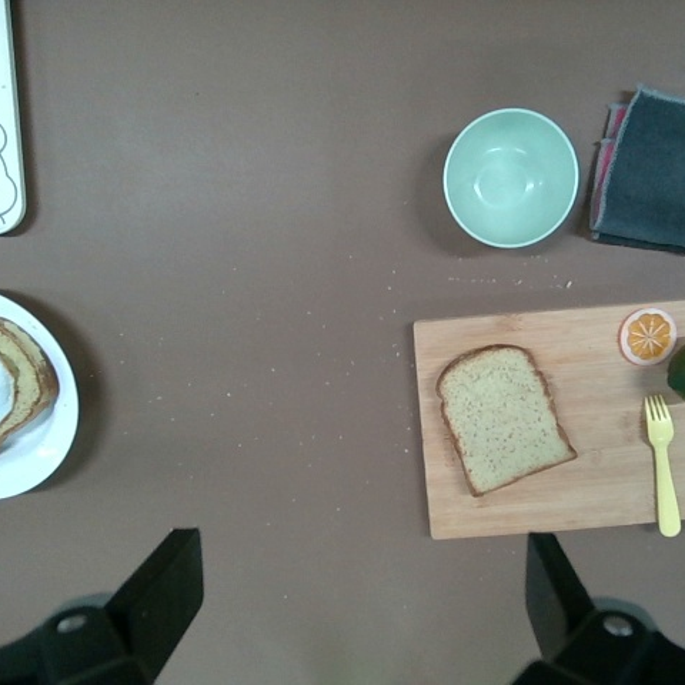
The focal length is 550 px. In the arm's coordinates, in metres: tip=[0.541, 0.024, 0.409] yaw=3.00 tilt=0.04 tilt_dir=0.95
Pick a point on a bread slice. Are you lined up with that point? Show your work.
Bread slice: at (493, 388)
Going straight down, the gripper lands at: (399, 340)
Offset right in the image ≈ 0.092 m
Offset up in the image ≈ -0.043 m
Image right, in the arm's axes = (cos(yaw), sin(yaw)) = (cos(3.00), sin(3.00)) = (-0.990, 0.141)
Image up, in the arm's axes = (-sin(yaw), cos(yaw)) = (-0.141, -0.990)
Move = offset right × image right + offset up × image up = 0.092 × (-0.990, 0.141) + (-0.043) × (-0.141, -0.990) = (-0.085, 0.056) m
New position = tip + move = (0.541, 0.024) + (-0.085, 0.056) = (0.456, 0.080) m
Length of the move = √((-0.085)² + 0.056²) = 0.102 m
Lined up (within 0.02 m)? 0.102 ≥ 0.02, so no
